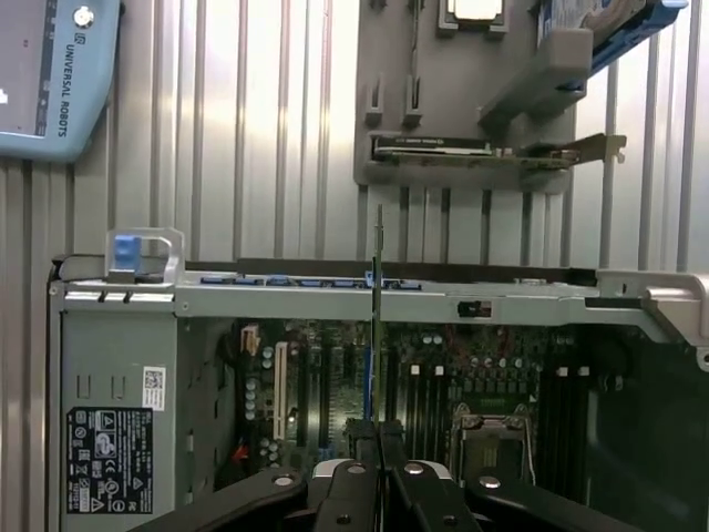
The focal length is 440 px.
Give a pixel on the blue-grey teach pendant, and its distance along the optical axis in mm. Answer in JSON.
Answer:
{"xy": [58, 82], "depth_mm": 375}

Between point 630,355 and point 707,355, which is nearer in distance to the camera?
point 707,355

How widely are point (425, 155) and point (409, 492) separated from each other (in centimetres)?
29.1

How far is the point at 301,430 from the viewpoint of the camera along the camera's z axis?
0.401 metres

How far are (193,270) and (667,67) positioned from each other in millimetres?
501

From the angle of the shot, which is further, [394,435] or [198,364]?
[198,364]

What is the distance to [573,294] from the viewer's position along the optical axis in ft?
0.921

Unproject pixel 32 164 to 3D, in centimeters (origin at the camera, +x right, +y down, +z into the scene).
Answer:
(-30.4, -10.1, 40.8)

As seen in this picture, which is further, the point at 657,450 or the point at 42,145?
the point at 42,145

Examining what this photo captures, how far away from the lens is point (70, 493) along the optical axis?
25.3 centimetres

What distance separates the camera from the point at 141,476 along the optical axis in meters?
0.255

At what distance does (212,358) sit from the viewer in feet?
1.070

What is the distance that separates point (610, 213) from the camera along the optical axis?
42.6cm

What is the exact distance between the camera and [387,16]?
405mm

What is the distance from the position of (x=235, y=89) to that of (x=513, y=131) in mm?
267

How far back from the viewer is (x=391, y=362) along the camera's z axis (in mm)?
403

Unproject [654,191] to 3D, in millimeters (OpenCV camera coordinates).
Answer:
(298, -79, 427)

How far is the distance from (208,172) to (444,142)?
22.1 cm
